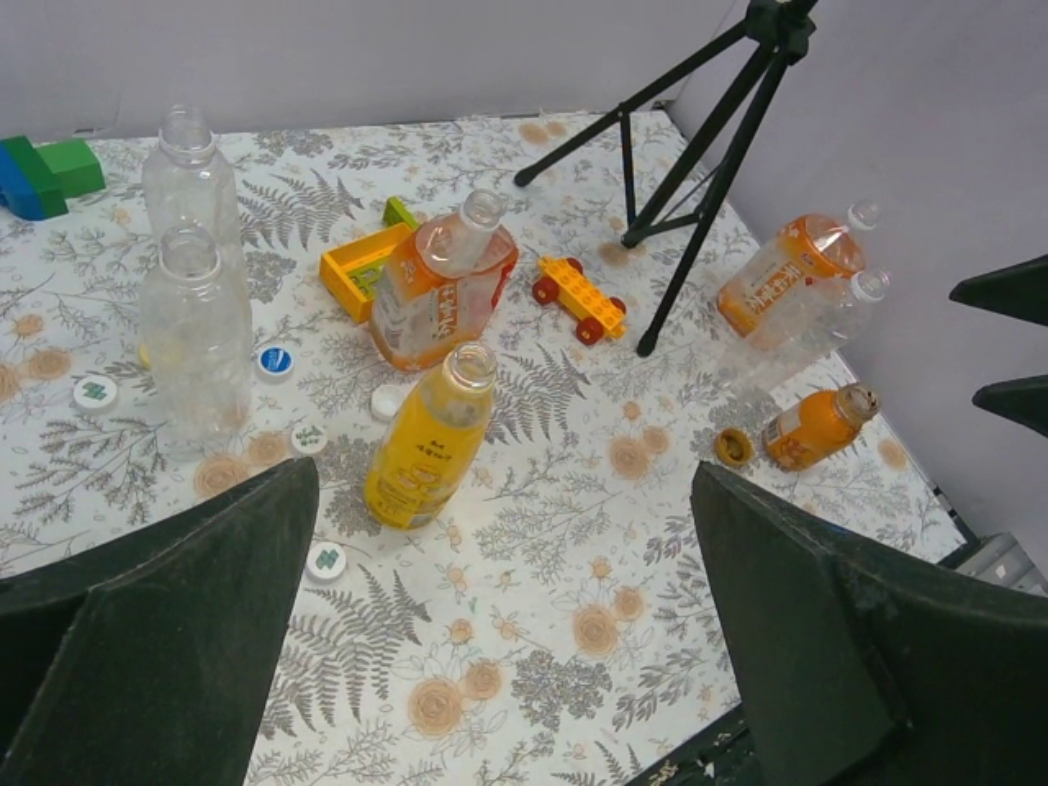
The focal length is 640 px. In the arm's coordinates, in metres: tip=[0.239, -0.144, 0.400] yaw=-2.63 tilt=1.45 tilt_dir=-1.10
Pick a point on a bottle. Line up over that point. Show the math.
Bottle: at (423, 457)
Where the gripper would land: (325, 694)
Error right in the image ≈ 0.027 m
Error up in the image ≈ 0.126 m
Image right, in the arm's axes = (cos(yaw), sin(yaw)) = (cos(-2.63), sin(-2.63)) = (-0.872, -0.490)
Image up, in the arm's axes = (-sin(yaw), cos(yaw)) = (0.490, -0.872)
Move = error right * image right + error up * image up = 0.027 * (-0.872, -0.490) + 0.126 * (0.490, -0.872) = (0.038, -0.123) m
Target = tip + move = (0.239, -0.144) + (0.038, -0.123) = (0.277, -0.267) m
Length of the move = sqrt(0.038^2 + (-0.123)^2) = 0.129 m
Lined up to begin with (within 0.02 m)? 0.129 >= 0.02, so no
